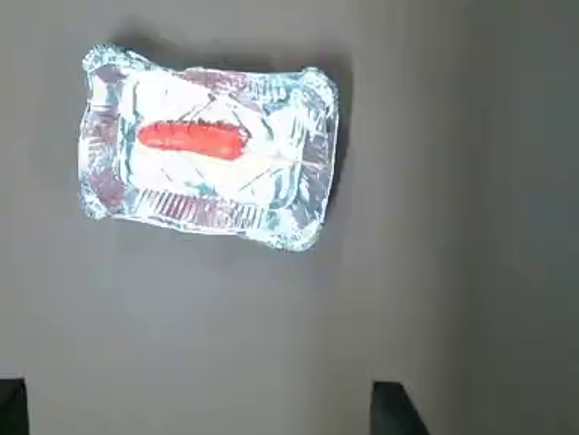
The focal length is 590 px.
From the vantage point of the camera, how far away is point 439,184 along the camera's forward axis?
55.3 centimetres

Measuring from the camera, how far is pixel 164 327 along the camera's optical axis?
59.8cm

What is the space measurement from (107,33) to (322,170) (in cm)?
23.8

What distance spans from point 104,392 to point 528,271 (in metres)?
0.45

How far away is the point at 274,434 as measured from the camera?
2.038 ft

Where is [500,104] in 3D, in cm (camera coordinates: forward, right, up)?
(53.4, 18.6, 10.1)

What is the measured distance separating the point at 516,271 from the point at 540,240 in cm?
3.6

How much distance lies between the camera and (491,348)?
589 millimetres

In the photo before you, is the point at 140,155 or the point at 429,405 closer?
the point at 140,155

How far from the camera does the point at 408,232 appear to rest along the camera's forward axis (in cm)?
56.5

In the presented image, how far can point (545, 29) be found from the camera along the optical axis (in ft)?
1.70

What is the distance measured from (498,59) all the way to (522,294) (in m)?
0.22

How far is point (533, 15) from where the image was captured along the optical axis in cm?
51.5

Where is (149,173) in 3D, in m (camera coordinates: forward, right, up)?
(0.542, -0.133, 0.041)

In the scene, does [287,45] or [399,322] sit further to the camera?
[399,322]

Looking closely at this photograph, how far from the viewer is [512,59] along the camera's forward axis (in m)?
0.52

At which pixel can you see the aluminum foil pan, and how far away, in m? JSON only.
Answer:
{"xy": [104, 82], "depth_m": 0.504}

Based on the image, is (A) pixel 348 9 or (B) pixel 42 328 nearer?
(A) pixel 348 9
